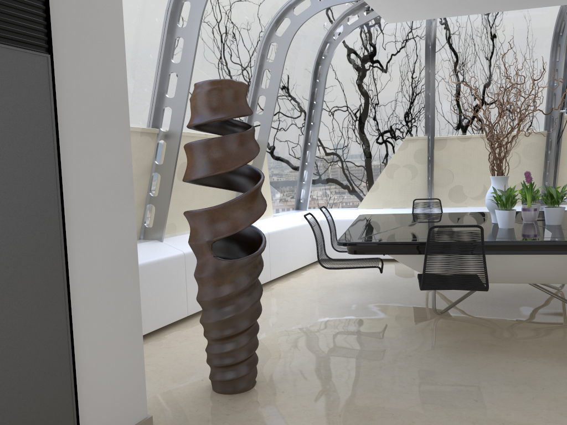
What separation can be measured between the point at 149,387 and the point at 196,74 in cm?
291

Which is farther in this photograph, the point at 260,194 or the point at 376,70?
the point at 376,70

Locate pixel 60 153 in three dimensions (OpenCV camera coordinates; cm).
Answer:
(-94, -25, 206)

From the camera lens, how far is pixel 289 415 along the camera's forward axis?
2612 mm

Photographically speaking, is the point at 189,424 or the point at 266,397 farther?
the point at 266,397

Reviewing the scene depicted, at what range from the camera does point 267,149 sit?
6.32m

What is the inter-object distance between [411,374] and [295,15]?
3960 millimetres

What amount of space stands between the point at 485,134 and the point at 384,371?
8.16 ft

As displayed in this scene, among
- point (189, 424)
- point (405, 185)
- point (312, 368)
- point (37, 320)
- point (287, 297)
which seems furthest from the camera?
point (405, 185)

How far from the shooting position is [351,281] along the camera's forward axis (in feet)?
19.0

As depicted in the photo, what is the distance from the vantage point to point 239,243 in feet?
10.3

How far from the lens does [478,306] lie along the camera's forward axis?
4.52 m

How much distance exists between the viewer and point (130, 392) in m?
2.43

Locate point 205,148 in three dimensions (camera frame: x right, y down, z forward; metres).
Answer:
(-0.43, -0.36, 2.72)

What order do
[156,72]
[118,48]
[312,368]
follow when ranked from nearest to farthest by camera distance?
1. [118,48]
2. [312,368]
3. [156,72]

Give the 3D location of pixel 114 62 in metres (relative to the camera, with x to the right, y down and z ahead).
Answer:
(-0.81, -0.71, 2.34)

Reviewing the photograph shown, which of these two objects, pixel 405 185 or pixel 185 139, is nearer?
pixel 185 139

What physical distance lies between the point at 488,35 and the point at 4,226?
616 cm

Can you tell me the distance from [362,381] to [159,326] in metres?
1.84

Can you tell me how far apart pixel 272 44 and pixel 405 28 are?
1.85 m

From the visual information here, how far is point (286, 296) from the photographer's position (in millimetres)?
5170

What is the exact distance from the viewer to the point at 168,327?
424 cm

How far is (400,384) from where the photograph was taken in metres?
2.94
